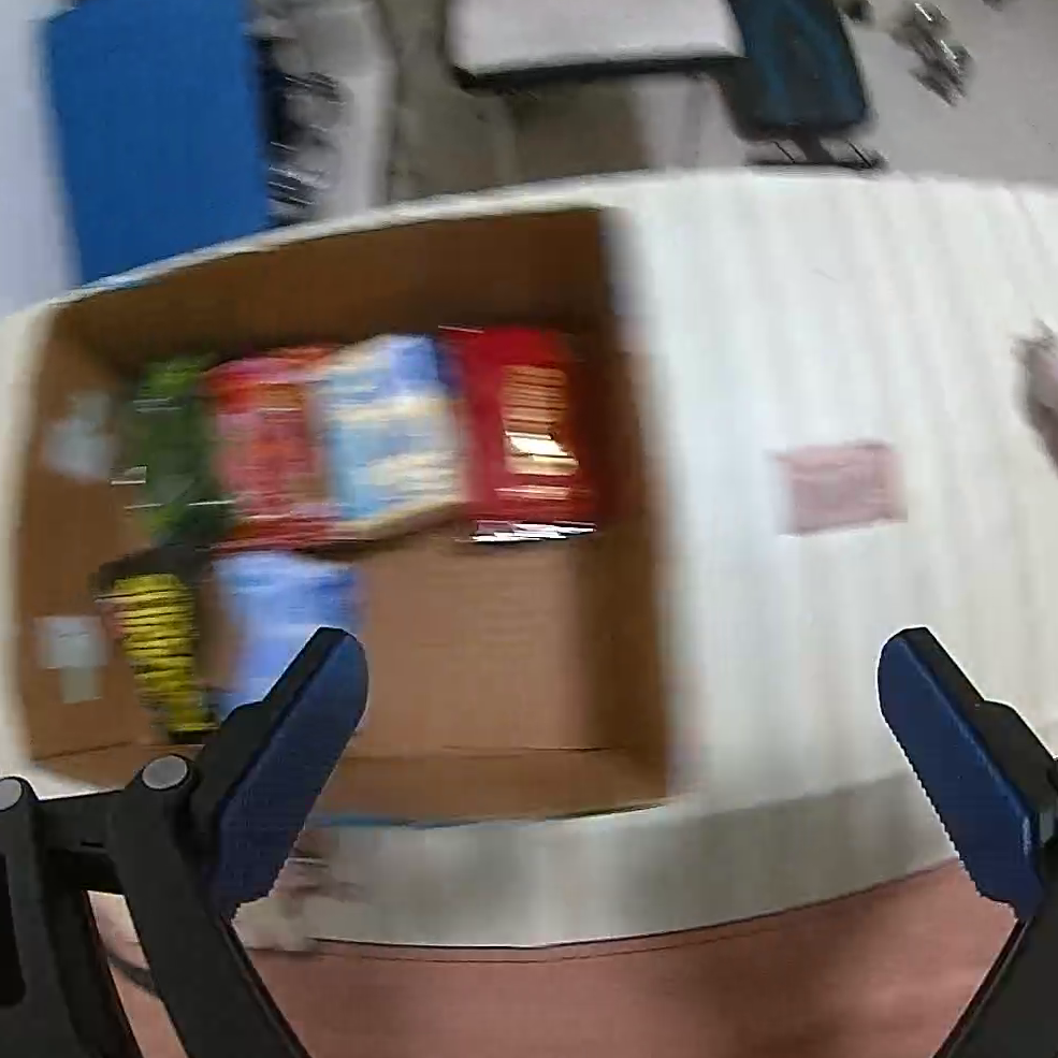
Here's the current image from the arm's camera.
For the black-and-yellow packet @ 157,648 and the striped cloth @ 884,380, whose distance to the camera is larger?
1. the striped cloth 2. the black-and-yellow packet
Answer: 1.
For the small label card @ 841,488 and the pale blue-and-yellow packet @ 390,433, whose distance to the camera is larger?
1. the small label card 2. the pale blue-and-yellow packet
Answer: 1.
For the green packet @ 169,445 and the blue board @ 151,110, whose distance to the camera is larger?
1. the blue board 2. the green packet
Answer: 1.
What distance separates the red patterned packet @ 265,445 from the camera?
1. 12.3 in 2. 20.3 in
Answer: 1.
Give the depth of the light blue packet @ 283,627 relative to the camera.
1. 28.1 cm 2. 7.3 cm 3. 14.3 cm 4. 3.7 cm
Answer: 1.
